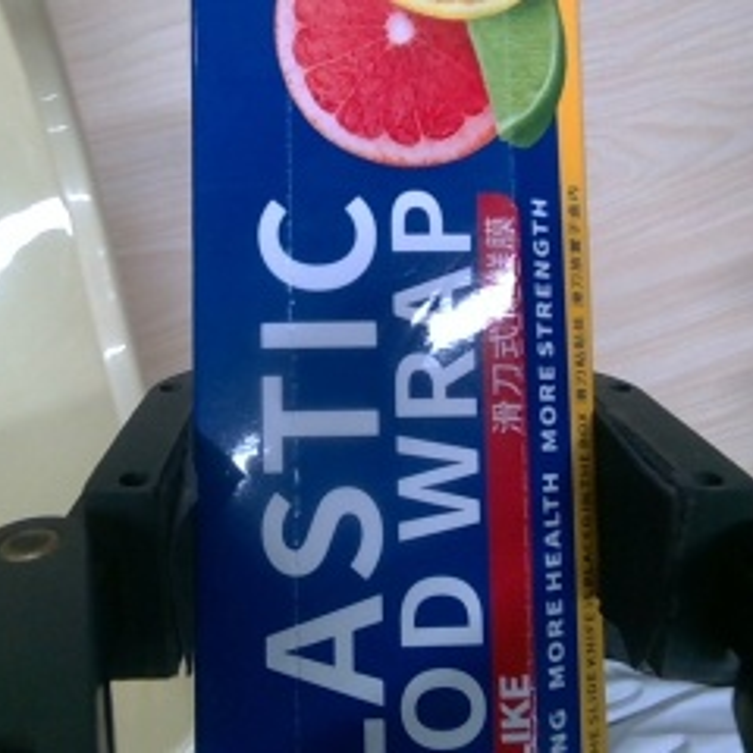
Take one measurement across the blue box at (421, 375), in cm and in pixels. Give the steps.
Physical size ≈ 5.0 cm
Edge pixels: (195, 378), (590, 374)
Size in pixels = sqrt((590 - 195)^2 + (378 - 374)^2) = 395 px
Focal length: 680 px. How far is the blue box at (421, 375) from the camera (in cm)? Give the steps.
Depth = focal length * physical size / size in pixels = 680 * 5.0 / 395 = 8.6 cm
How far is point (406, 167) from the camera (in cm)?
8.7
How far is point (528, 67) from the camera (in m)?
0.088
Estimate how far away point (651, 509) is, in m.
0.076
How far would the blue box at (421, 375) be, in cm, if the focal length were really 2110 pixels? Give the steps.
Depth = focal length * physical size / size in pixels = 2110 * 5.0 / 395 = 26.7 cm
